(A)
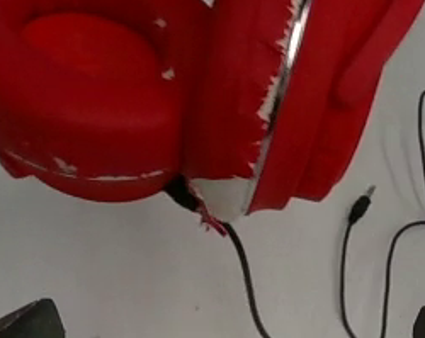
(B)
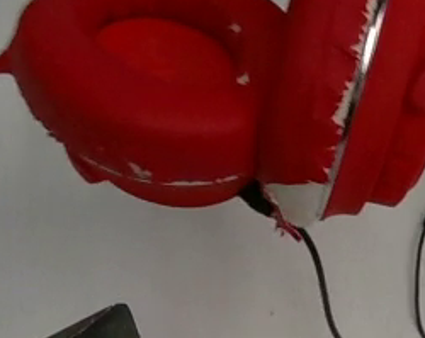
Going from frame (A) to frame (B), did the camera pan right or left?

left

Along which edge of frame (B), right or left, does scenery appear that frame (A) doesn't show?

left

